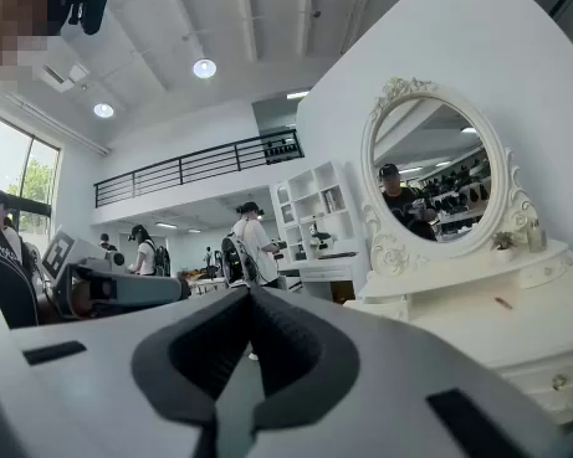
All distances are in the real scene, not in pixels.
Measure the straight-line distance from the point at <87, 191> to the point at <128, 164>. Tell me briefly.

Approximately 1.57 m.

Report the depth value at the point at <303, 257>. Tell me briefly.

Close to 2.72 m.

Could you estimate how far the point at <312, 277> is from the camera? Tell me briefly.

2.12 m or so.

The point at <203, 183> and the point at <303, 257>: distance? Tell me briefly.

Roughly 3.01 m.

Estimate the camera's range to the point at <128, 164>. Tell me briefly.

3.94 m, roughly.

